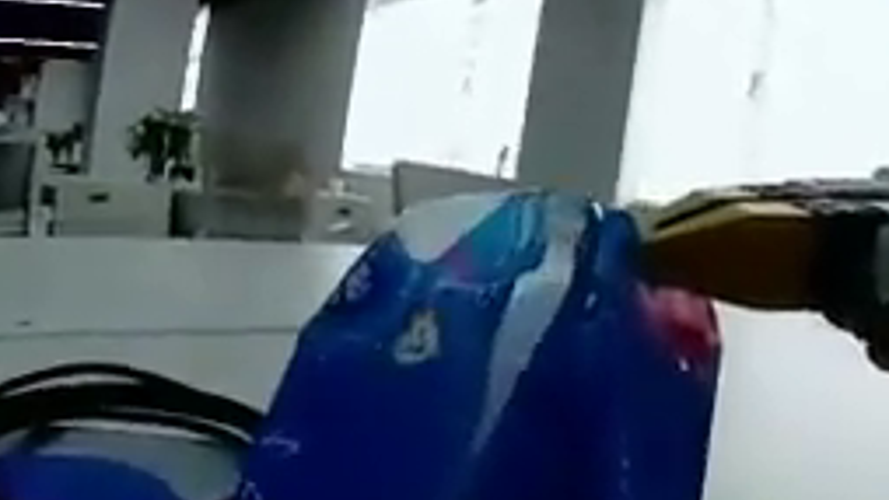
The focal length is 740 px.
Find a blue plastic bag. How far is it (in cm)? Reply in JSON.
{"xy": [477, 463], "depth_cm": 12.8}
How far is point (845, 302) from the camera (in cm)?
18.1
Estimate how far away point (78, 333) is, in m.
0.44
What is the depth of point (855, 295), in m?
0.18
